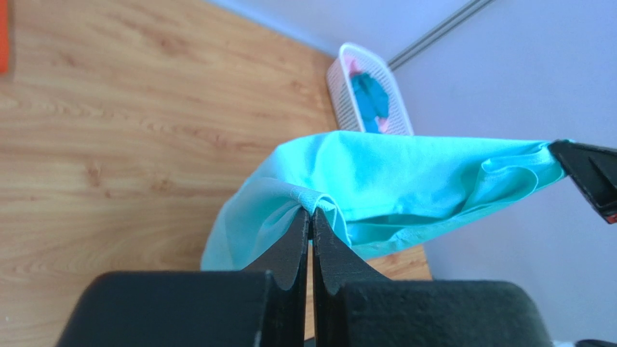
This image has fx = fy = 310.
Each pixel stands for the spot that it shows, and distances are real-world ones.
The spot at x=235, y=282 lies at a distance from the spot at x=595, y=167 of about 41.7 cm.
The spot at x=329, y=98 lies at a distance from the spot at x=311, y=87 of about 6.6 cm.
The spot at x=537, y=99 lies at a distance from the spot at x=171, y=313 of about 95.4 cm.
Looking at the spot at x=537, y=99 and the spot at x=235, y=282, what sits nearer the lens is the spot at x=235, y=282.
Between the spot at x=199, y=182 and the spot at x=595, y=167, the object deeper in the scene is the spot at x=199, y=182.
The spot at x=171, y=313 sits 3.1 cm from the camera.
In this image, the depth of the spot at x=311, y=87 is roughly 81.2 cm.
